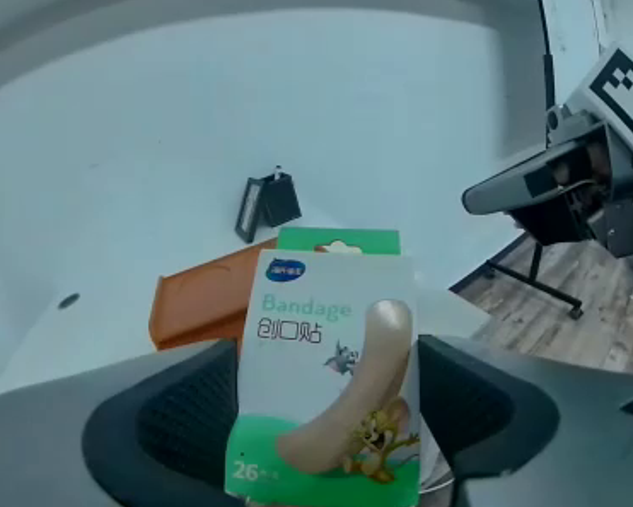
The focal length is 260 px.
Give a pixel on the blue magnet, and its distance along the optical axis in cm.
No blue magnet visible.
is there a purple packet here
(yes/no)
No.
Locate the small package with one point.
328,369
